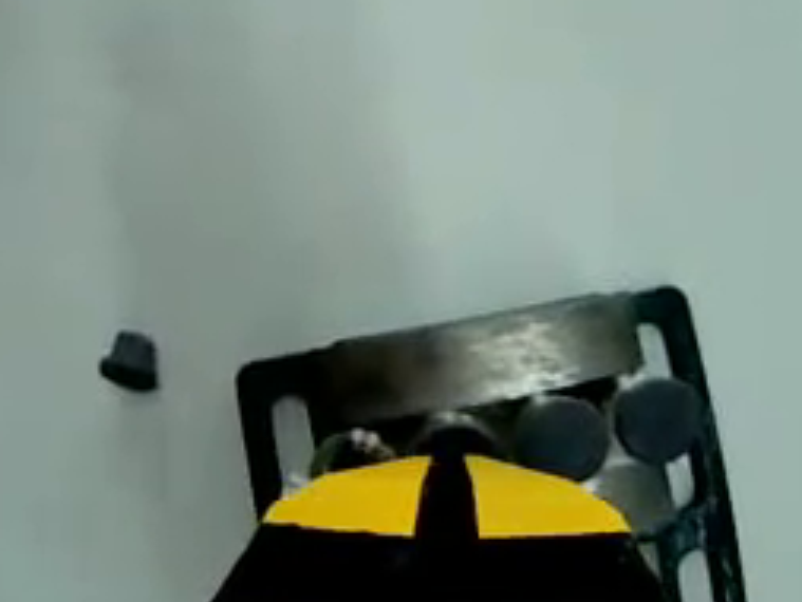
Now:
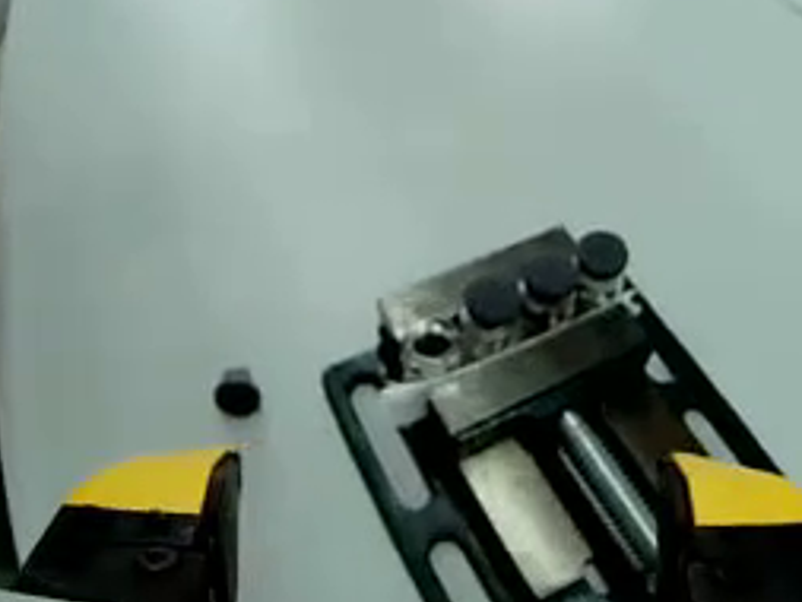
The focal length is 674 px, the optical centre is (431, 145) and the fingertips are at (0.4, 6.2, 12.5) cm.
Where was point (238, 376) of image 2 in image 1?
[137, 345]
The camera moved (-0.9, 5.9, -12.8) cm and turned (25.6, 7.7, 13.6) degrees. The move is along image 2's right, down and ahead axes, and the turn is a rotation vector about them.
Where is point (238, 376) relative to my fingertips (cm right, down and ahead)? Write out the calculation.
In image 1: (137, 345)
Lens distortion: significant, but it mostly cancels in the depth
With the camera's turn undone = (137, 345) rotated by (-25.6, -7.7, -13.6) degrees = (22, 911)
Shift in y = 911 − 376 = 535 px
Pixels from centre = 911 − 145 = 766 px
Depth = (focal length × move down − pixels from centre × move ahead) ÷ shift = (674 × 5.9 − 766 × (-12.8)) ÷ 535 = (3976.6 − (-9804.8)) ÷ 535 = 13781.4 ÷ 535 = 25.8 cm
Right of the camera ≈ -7.9 cm
Down from the camera ≈ 9.5 cm
From the fingertips = (right, down, depth) − fingertips = (-7.9, 9.5, 25.8) − (0.4, 6.2, 12.5) = (-8.3, 3.3, 13.3) cm
Between the fingers? no
